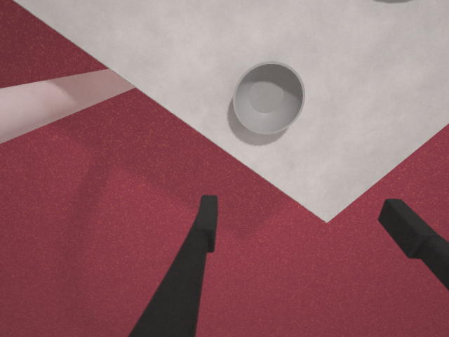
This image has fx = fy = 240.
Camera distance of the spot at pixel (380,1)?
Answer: 0.296m
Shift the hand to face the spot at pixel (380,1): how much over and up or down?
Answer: right by 0.144m, up by 0.113m
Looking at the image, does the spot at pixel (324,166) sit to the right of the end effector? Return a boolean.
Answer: true
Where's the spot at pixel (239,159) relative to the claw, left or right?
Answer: left
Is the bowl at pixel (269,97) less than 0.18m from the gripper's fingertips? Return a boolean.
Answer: false
